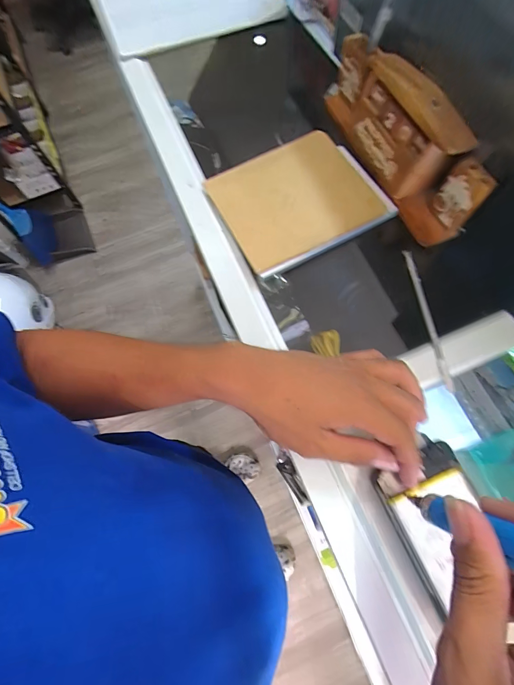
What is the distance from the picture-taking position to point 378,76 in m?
0.33

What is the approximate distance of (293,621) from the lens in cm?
110.4

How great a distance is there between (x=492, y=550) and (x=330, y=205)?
0.993 ft

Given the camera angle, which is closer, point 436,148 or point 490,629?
point 490,629

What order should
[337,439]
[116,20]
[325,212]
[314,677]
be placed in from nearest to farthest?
[337,439]
[325,212]
[116,20]
[314,677]

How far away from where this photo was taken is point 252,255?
376mm

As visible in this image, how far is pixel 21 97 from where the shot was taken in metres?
1.44

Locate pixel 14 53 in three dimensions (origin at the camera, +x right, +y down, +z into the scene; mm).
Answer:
(-1067, -1272, 1462)

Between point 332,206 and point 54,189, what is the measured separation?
1.55 meters

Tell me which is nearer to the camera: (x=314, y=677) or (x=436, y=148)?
(x=436, y=148)

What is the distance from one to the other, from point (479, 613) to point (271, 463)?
1195 millimetres

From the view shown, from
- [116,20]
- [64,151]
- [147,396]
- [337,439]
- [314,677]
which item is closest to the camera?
[337,439]

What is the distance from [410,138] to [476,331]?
193 mm

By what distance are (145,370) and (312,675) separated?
1.35m

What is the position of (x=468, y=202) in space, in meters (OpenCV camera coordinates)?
(0.189, -0.125, 0.296)

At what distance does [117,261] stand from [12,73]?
0.82 meters

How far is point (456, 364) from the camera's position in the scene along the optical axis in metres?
0.30

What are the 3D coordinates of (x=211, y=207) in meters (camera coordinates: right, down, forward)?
(-0.051, -0.151, 0.372)

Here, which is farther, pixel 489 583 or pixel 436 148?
pixel 436 148

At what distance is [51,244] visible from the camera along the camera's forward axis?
4.842ft

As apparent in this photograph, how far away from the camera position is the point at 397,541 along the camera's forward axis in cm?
26.5

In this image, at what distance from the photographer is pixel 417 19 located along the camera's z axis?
303 millimetres

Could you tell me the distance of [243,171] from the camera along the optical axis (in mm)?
369
